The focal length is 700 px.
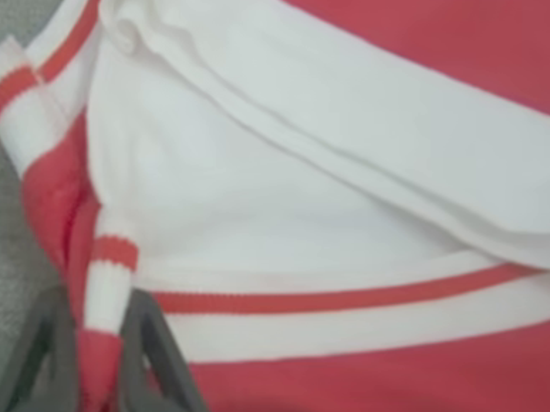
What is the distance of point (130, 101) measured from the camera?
0.393ft

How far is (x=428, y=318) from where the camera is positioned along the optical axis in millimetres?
129

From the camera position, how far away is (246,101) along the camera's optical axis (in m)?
0.13

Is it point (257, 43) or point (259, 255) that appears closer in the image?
point (259, 255)

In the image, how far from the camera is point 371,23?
18.2 cm

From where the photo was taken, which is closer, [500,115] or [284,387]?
[284,387]

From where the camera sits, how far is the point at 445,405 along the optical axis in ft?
0.40

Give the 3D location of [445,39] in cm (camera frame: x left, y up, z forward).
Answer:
(-4.0, 4.1, 19.2)

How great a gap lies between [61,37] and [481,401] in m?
0.10

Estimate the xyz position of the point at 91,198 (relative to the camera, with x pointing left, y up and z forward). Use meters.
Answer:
(0.027, 0.001, 0.104)

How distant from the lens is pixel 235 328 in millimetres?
110

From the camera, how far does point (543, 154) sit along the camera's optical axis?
0.16 metres

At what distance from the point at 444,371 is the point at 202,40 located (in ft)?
0.23

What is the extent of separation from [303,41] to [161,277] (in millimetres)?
62

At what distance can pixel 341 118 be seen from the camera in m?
0.14

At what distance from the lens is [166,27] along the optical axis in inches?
5.16

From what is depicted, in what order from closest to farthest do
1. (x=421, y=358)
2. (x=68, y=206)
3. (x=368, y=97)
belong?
(x=68, y=206), (x=421, y=358), (x=368, y=97)

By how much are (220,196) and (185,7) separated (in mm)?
41

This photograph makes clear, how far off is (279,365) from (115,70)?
0.06 m

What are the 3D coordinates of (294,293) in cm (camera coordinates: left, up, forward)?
(-0.3, -1.4, 11.9)

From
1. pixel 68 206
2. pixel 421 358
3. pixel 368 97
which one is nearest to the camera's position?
pixel 68 206

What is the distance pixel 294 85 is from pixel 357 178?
0.070ft
